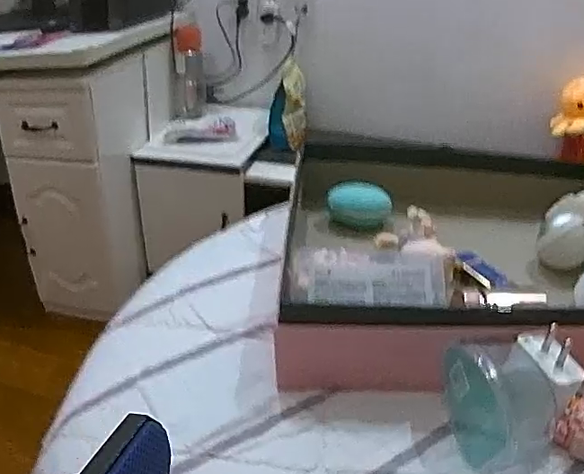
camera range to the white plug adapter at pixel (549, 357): 25.4 centimeters
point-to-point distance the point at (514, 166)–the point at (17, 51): 112.6 centimeters
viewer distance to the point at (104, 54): 112.1 centimeters
